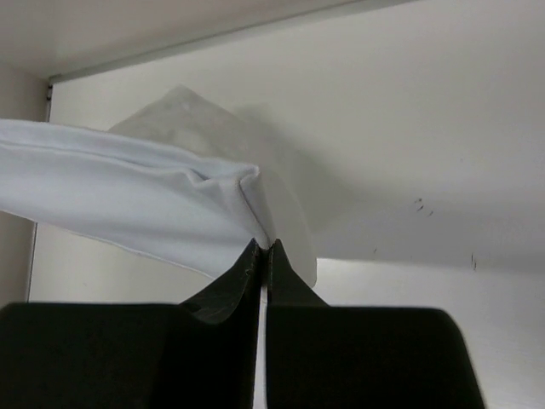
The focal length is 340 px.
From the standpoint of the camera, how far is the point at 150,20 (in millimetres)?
576

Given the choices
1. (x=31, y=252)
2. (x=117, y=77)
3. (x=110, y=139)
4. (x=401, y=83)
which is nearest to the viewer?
(x=110, y=139)

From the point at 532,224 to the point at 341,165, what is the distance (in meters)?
0.242

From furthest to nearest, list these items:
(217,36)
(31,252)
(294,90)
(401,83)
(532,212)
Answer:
(31,252)
(217,36)
(294,90)
(401,83)
(532,212)

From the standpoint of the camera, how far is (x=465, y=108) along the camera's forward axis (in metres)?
0.426

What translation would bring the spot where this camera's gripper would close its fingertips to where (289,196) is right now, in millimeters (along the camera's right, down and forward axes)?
(21, -28, 359)

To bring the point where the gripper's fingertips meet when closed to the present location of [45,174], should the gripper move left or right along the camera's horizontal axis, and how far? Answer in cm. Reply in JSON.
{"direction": "left", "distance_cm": 15.3}

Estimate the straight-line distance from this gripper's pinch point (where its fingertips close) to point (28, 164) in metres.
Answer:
0.187

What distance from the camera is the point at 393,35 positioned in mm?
471

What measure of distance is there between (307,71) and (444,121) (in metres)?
0.215

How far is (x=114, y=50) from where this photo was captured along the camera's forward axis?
67.6 cm

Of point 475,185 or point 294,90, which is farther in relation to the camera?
point 294,90

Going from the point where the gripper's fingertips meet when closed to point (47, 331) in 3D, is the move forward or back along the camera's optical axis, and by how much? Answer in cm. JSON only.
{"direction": "back", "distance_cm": 11.7}

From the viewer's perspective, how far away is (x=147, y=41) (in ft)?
2.097

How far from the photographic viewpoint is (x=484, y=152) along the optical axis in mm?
412

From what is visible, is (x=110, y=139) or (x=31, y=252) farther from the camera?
(x=31, y=252)

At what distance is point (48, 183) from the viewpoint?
0.226 meters

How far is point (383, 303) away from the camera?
441 millimetres

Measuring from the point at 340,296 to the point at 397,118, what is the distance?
0.257m

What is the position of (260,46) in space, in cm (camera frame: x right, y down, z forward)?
(-3.3, -26.0, 55.7)

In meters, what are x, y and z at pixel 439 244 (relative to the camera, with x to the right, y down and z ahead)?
(0.203, 0.054, 0.422)

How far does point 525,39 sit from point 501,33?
0.091 ft

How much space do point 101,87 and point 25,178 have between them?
565mm

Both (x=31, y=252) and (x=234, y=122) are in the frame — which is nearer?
(x=234, y=122)

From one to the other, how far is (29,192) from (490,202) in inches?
18.38

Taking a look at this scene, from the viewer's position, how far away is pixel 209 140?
574 mm

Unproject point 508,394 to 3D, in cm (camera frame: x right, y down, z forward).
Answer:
(26.1, 21.9, 37.8)
